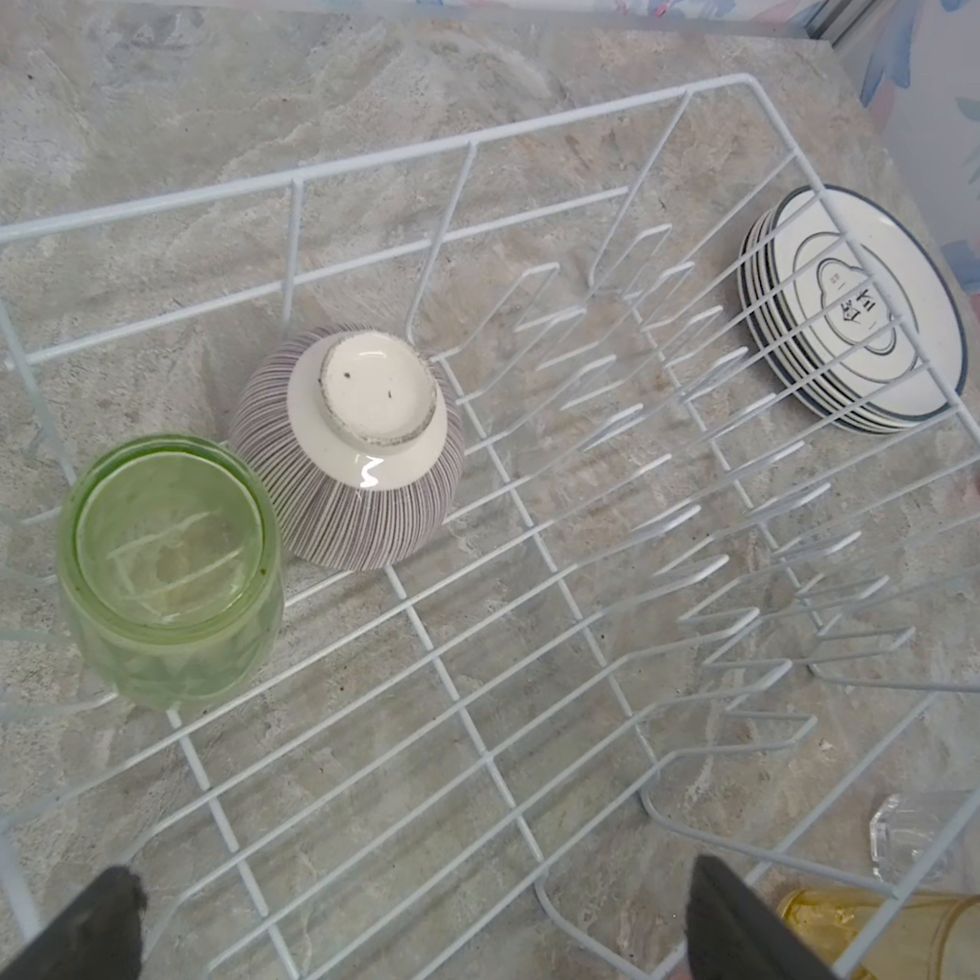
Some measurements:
### Suppose a half-photo thumbnail must exclude the green tumbler. Which half, left or right, should it show?
Options: left | right
right

### If the gripper and the green tumbler were listed in the camera's left-to-right order, would the green tumbler come last?
Options: no | yes
no

